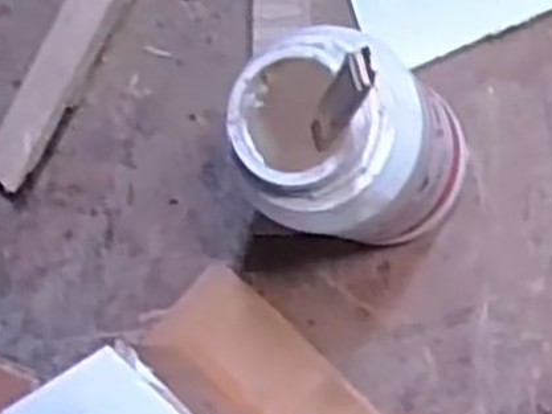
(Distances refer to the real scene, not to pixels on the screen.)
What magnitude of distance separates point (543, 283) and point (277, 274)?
0.164 metres

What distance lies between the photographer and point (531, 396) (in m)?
0.539

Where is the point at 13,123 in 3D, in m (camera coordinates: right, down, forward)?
(-0.156, -0.050, 0.658)

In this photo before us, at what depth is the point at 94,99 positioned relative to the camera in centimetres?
65.5

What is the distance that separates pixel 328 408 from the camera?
57.6cm

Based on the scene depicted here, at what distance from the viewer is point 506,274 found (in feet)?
1.804

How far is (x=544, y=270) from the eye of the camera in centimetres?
54.2

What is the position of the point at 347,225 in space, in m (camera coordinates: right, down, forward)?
(0.034, 0.009, 0.453)

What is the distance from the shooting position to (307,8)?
0.598m

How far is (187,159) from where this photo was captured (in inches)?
24.86

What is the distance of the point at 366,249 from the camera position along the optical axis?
0.585 meters

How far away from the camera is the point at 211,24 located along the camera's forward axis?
632 mm

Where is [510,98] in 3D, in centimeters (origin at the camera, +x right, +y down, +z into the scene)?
(13.8, -6.4, 55.8)

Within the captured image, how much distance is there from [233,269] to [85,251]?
9.8 cm

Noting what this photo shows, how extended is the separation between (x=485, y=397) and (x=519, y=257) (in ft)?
0.280
